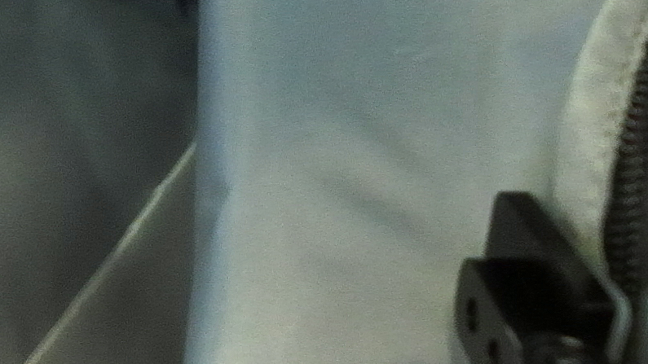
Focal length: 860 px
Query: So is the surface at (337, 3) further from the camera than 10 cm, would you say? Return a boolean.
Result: true
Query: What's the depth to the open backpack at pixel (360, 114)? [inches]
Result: around 8.0 in
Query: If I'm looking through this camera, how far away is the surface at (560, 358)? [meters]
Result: around 0.117 m
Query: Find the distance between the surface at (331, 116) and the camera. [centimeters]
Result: around 20.1 cm
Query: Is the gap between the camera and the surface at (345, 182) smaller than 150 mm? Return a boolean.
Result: false
